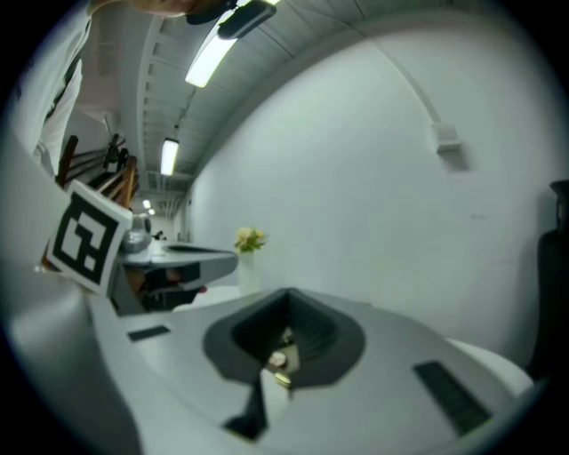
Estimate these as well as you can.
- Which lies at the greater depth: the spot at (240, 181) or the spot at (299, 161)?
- the spot at (240, 181)
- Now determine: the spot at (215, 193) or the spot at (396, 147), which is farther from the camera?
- the spot at (215, 193)
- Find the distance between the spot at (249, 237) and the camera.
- 52.2 cm
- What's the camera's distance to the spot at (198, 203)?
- 200.2 cm
